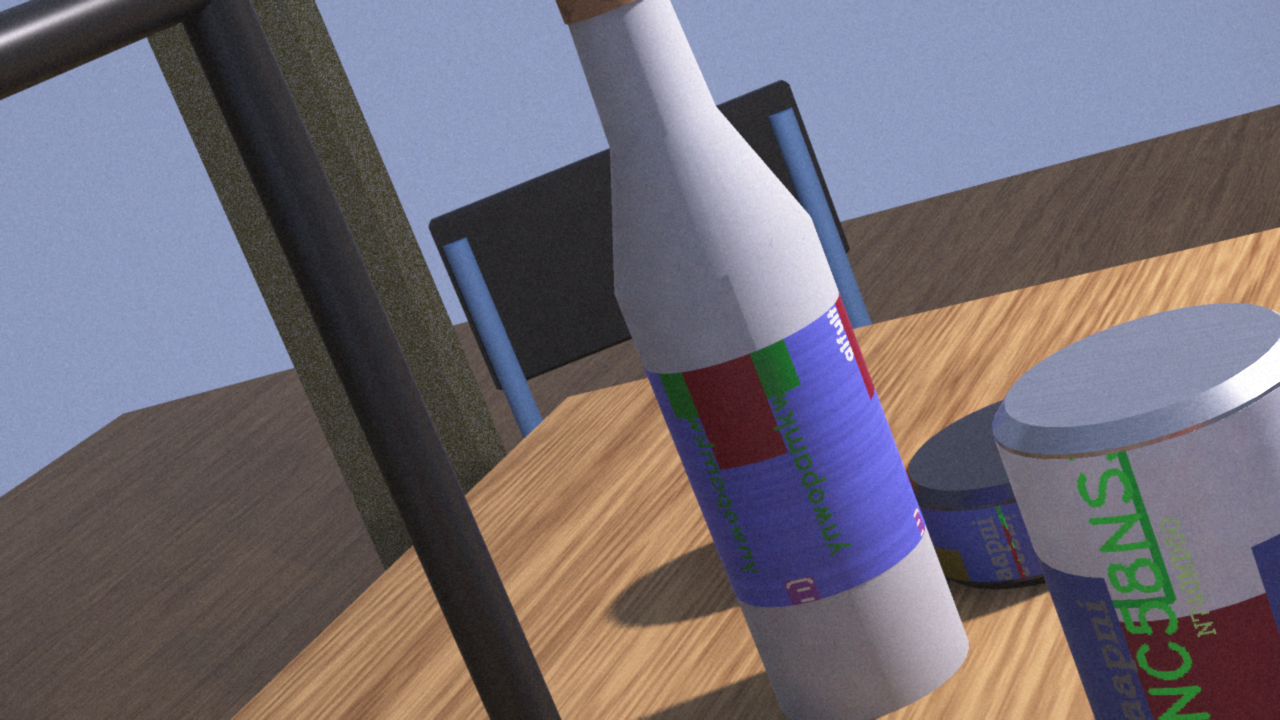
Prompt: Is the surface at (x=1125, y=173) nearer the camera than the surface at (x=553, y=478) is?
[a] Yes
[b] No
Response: b

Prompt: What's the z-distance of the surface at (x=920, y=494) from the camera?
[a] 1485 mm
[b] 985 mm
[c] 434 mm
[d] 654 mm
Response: d

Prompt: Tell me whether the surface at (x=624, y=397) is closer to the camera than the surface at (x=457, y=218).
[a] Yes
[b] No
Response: a

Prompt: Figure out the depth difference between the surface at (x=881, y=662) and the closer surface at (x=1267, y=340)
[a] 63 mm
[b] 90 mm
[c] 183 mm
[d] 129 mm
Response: c

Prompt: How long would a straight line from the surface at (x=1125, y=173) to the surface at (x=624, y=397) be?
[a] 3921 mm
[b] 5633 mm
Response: a

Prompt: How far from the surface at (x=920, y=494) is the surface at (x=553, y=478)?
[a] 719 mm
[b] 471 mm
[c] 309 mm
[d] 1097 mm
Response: c

